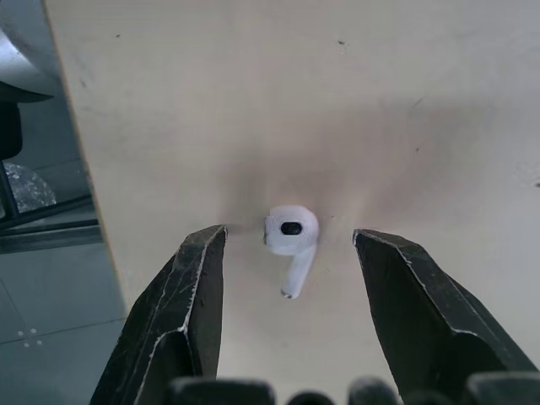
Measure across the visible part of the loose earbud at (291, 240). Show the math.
Actual span ~ 3.1 cm
Edge pixels: (291, 205), (291, 298)
Span in the image = 298 - 205 = 93 px
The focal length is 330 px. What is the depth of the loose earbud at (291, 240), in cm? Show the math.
Distance = focal length * actual span / span in the image = 330 * 3.1 / 93 = 11.0 cm
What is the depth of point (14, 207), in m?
0.558
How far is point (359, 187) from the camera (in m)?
0.104
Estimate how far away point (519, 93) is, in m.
0.094
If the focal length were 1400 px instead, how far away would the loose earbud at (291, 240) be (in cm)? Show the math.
Distance = focal length * actual span / span in the image = 1400 * 3.1 / 93 = 46.7 cm
